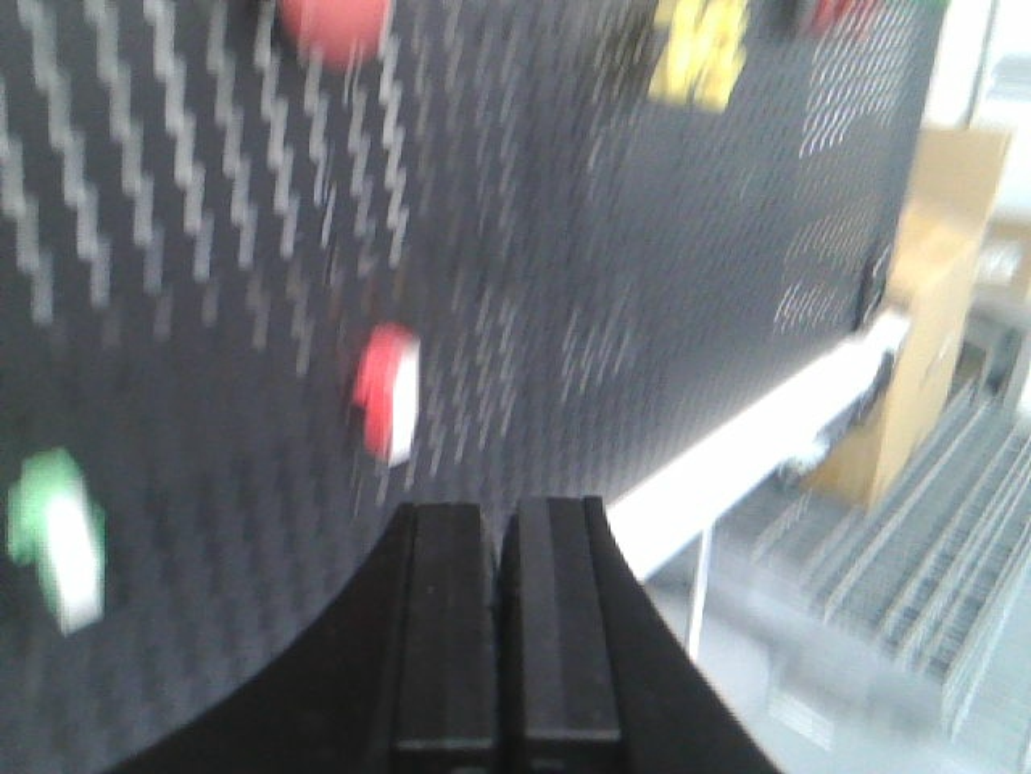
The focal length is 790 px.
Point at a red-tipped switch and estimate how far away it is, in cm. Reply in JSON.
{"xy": [389, 392], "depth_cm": 31.8}
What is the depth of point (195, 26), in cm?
23.8
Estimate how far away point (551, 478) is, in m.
0.45
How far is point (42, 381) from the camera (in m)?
0.24
